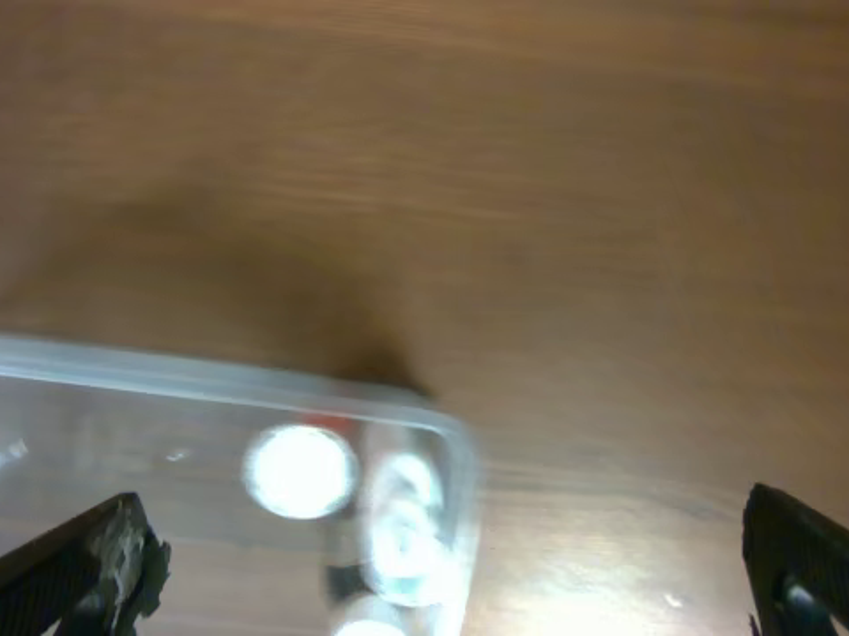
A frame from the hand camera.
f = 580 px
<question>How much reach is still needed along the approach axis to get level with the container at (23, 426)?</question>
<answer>~20.6 centimeters</answer>
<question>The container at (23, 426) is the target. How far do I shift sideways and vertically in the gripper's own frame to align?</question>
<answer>left by 23.9 centimeters, down by 12.9 centimeters</answer>
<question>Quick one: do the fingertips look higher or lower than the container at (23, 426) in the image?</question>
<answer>lower</answer>
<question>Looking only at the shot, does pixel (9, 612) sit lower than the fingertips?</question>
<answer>yes</answer>
